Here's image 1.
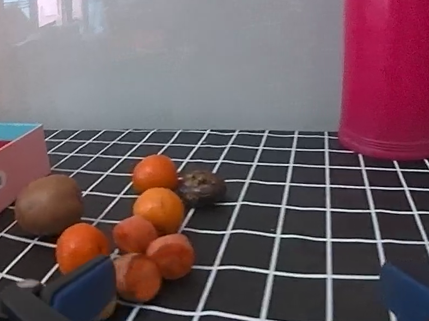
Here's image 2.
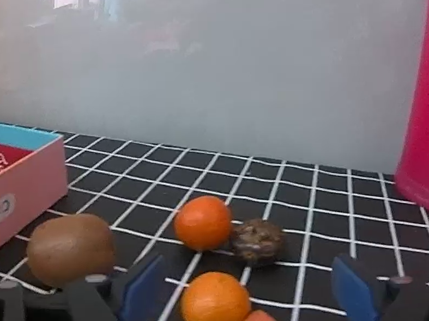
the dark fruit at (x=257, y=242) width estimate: 1.6 inches
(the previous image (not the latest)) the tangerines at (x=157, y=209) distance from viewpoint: 11.7 inches
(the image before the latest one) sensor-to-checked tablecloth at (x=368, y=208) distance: 13.9 inches
